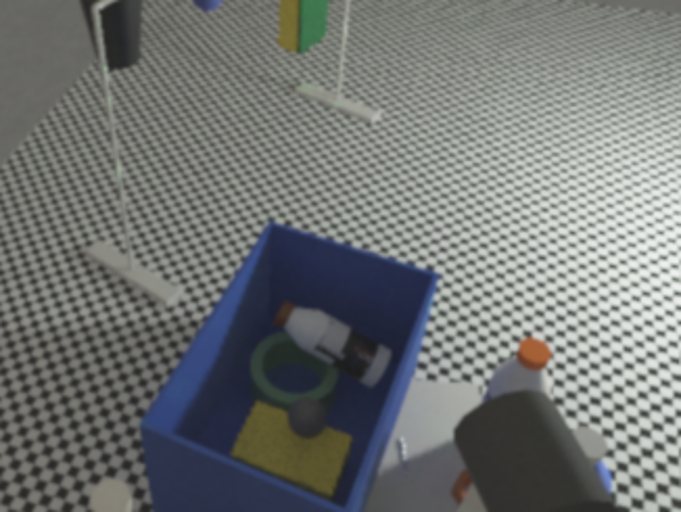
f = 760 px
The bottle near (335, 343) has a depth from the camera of 856 mm.
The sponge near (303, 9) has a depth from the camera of 1031 mm.
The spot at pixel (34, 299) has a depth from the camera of 976 mm.
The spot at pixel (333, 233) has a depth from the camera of 1122 mm.
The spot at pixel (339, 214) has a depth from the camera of 1152 mm.
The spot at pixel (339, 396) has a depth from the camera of 921 mm.
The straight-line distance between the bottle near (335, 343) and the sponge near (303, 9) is 472 mm.
